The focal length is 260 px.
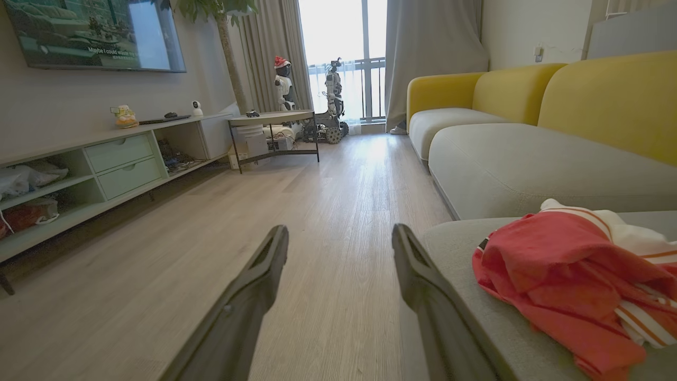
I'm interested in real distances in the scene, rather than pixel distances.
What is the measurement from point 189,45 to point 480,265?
3055mm

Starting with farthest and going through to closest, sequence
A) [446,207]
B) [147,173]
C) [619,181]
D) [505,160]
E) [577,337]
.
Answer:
[147,173], [446,207], [505,160], [619,181], [577,337]

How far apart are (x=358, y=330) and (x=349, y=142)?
2.55 m

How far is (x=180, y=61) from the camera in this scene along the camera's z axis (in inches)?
89.64

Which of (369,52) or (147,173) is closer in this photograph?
(147,173)

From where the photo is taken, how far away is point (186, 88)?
238.1cm

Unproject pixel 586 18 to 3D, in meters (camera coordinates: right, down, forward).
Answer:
(1.397, -0.959, 1.394)

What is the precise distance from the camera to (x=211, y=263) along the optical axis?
1.04 meters

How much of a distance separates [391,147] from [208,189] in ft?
5.62

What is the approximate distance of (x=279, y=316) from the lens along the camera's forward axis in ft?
2.53

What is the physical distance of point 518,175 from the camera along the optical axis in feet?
2.31

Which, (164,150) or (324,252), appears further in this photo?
(164,150)

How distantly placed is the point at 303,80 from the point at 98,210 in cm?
277.0

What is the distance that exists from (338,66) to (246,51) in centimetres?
117.6

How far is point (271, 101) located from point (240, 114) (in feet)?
2.46

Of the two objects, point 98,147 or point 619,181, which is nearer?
point 619,181

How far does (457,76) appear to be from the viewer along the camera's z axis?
2470 millimetres

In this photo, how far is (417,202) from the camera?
1387mm

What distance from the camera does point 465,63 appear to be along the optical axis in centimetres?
290.6

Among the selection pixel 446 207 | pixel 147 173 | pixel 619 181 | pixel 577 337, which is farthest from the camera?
pixel 147 173

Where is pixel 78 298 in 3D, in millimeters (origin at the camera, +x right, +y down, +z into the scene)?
(-928, 390, 909)

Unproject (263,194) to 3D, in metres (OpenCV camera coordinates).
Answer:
(-0.484, 0.033, 1.736)

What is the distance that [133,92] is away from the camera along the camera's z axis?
1.88 metres
